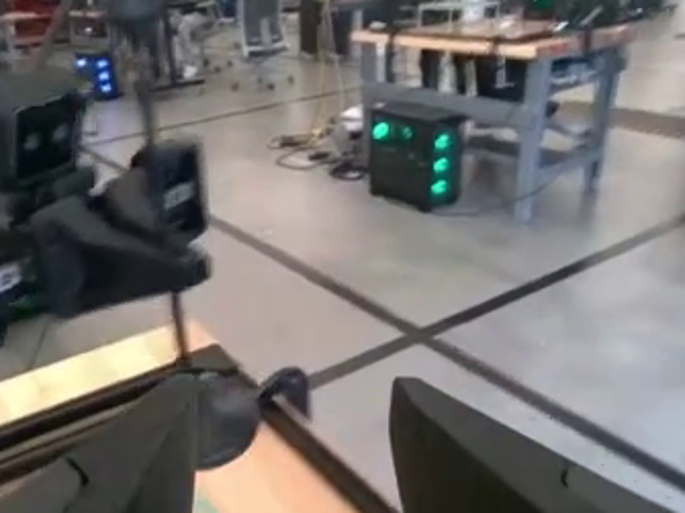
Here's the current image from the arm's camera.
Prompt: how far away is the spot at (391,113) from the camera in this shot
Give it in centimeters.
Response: The camera is 363.7 cm from the spot at (391,113).

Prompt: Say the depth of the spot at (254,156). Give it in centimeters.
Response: 453.0 cm, roughly.

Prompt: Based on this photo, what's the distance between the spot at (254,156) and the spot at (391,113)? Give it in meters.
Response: That's roughly 1.236 m.

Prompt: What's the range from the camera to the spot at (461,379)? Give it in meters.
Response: I'd say 2.258 m.

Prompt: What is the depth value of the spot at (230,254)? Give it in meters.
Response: 3.155 m, roughly.

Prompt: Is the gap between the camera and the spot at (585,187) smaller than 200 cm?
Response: Nope

